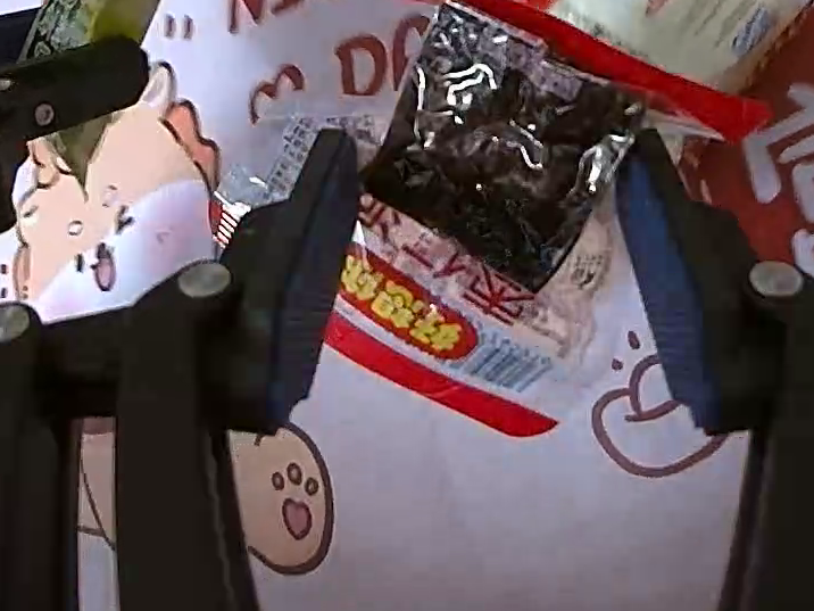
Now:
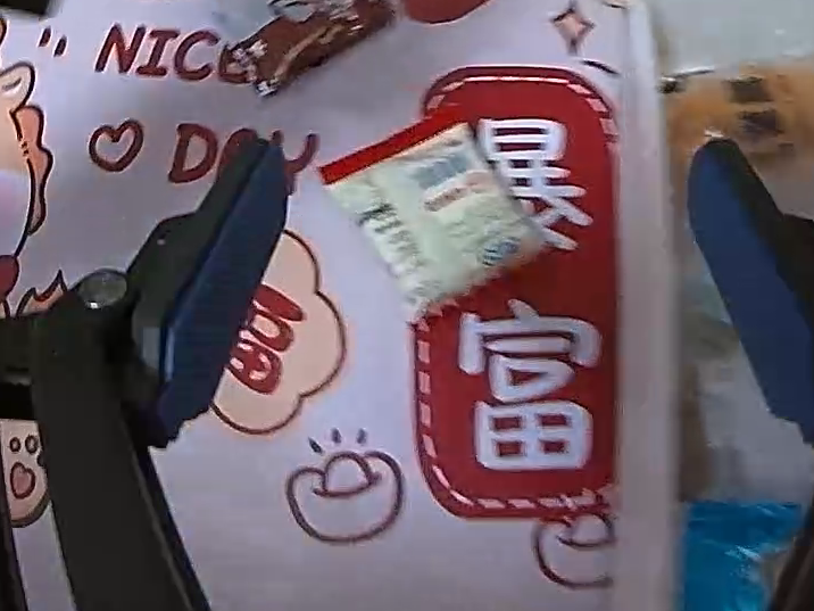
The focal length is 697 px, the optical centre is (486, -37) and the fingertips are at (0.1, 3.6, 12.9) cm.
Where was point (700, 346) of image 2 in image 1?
out of view
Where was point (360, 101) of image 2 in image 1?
out of view
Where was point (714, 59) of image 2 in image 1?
out of view
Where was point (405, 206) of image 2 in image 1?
[620, 22]
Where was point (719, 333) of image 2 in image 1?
out of view
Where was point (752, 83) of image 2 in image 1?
out of view
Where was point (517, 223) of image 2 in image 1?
out of view
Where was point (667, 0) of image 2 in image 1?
out of view
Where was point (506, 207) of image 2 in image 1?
out of view
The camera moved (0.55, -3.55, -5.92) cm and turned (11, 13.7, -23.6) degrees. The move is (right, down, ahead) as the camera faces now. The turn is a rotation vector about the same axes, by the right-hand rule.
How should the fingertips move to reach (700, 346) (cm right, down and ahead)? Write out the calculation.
In image 1: out of view, so can't triangulate
Depth ≈ 21.6 cm
Right of the camera ≈ 7.8 cm
Down from the camera ≈ 13.9 cm
Offset = (right, down, depth) - fingertips = (7.8, 13.9, 21.6) - (0.1, 3.6, 12.9) = (7.7, 10.3, 8.7) cm
If I closed now, would that point be between the fingertips? no
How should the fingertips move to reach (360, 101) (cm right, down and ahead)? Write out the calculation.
In image 1: out of view, so can't triangulate
Depth ≈ 32.7 cm
Right of the camera ≈ -6.0 cm
Down from the camera ≈ 6.7 cm
Offset = (right, down, depth) - fingertips = (-6.0, 6.7, 32.7) - (0.1, 3.6, 12.9) = (-6.1, 3.1, 19.8) cm
If I closed now, would that point be between the fingertips? no
